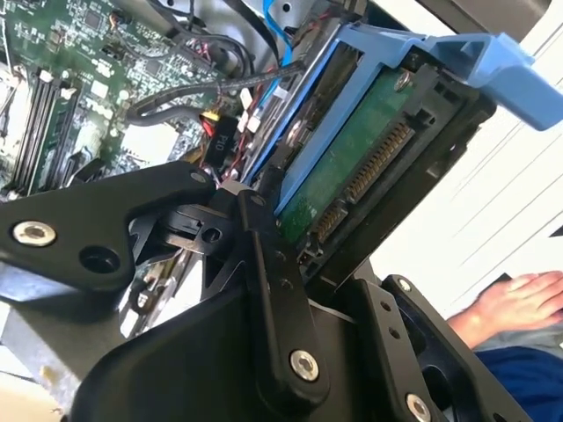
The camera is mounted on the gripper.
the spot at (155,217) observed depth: 3.8 in.
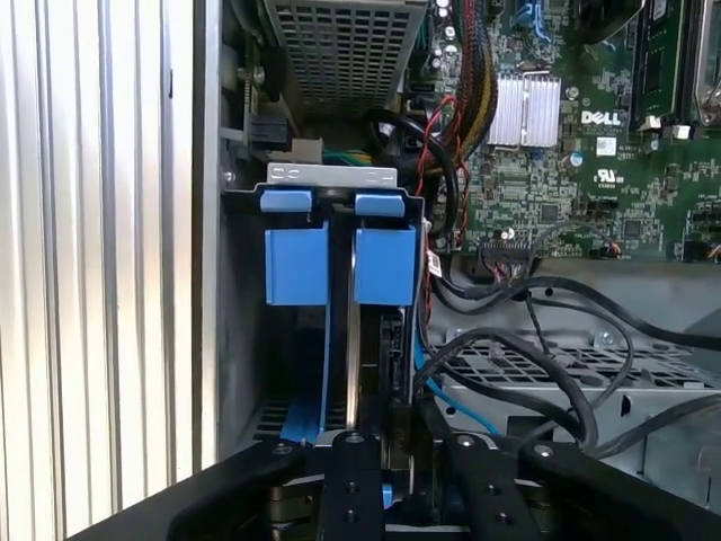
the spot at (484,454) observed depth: 4.0 in.
